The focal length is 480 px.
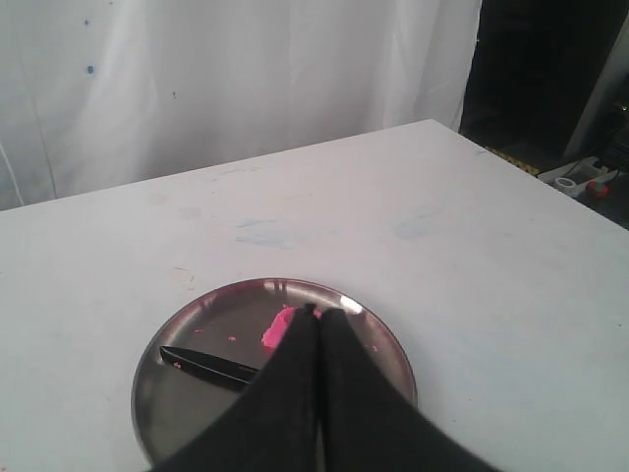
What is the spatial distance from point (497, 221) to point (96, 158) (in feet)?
2.114

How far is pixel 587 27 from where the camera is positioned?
93.00 inches

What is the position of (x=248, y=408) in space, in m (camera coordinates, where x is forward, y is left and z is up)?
(0.074, 0.010, -0.030)

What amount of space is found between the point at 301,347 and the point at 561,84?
2.873 meters

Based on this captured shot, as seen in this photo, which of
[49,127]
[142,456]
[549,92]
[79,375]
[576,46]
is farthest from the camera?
[549,92]

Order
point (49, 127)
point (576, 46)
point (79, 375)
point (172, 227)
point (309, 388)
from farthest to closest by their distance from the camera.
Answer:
1. point (576, 46)
2. point (49, 127)
3. point (172, 227)
4. point (79, 375)
5. point (309, 388)

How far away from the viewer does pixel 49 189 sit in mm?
772

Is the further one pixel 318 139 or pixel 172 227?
pixel 318 139

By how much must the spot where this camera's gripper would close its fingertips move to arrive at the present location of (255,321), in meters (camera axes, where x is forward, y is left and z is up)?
(0.413, 0.066, -0.086)

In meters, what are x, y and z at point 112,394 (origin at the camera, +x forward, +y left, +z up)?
(0.445, 0.183, -0.164)

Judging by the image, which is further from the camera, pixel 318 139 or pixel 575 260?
pixel 318 139

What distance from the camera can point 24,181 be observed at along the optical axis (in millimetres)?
748

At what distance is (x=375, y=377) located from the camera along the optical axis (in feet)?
0.278

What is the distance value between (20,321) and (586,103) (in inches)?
105.81

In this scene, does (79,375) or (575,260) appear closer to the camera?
(79,375)

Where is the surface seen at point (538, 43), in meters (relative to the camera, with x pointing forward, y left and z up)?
(2.584, -1.188, 0.902)

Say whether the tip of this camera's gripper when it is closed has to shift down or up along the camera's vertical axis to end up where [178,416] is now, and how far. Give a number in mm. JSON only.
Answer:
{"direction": "down", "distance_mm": 146}

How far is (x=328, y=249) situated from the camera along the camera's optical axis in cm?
65.4

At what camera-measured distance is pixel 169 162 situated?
843 millimetres

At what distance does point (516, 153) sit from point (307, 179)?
231.7 centimetres

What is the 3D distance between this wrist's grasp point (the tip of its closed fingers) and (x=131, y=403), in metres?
0.366

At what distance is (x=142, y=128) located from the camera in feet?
2.591

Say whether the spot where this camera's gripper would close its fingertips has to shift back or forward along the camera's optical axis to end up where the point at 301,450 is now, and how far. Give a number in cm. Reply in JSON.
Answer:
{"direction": "back", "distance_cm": 5.7}

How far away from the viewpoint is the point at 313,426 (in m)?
0.071

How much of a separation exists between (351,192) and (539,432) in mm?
436

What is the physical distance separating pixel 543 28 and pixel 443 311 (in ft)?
8.082

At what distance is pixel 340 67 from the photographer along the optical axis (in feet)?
3.080
